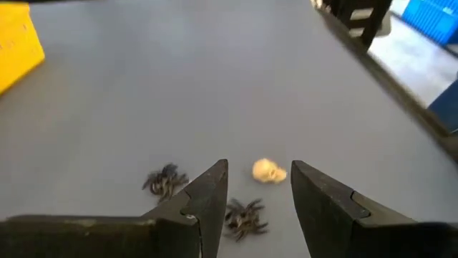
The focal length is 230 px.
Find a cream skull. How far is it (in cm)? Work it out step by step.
Position in the image: (270, 170)
Opposite edges: (269, 160), (269, 183)
Size in pixels = 183 - 160 = 23 px
Actual size ≈ 1.7 cm
Distance = focal length × actual size / size in pixels = 230 × 1.7 / 23 = 17.0 cm
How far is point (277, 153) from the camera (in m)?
0.190
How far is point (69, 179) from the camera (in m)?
0.179
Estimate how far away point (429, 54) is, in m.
1.747
